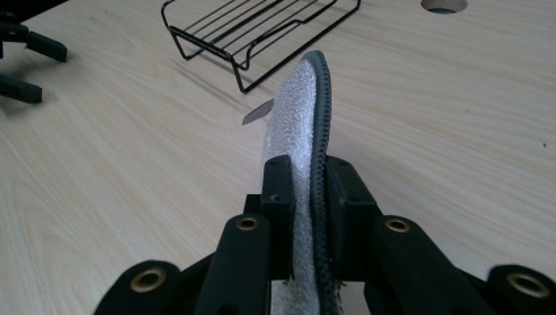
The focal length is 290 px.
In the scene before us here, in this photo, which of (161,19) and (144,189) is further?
(161,19)

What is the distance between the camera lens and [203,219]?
8.21 inches

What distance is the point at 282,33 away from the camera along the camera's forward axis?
34.2 centimetres

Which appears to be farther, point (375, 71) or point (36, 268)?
point (375, 71)

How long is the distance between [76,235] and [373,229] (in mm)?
233

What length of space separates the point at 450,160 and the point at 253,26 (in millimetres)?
274

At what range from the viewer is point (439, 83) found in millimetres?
256

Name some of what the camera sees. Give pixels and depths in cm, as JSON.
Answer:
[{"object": "insole", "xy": [297, 112], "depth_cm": 12.5}]

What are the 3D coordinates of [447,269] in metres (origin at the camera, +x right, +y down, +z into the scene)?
(0.033, 0.022, 0.054)

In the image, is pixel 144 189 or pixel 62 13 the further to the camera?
pixel 62 13

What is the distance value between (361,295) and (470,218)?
0.285ft

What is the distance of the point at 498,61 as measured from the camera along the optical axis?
0.263 metres

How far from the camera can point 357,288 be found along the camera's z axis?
16.7 centimetres

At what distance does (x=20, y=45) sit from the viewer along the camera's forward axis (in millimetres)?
429

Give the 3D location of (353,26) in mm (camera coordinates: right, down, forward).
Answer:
(88, -152, 330)

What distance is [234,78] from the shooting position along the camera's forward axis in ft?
0.995

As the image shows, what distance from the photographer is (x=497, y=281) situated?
5.5 centimetres

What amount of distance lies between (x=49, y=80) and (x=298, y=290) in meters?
0.424
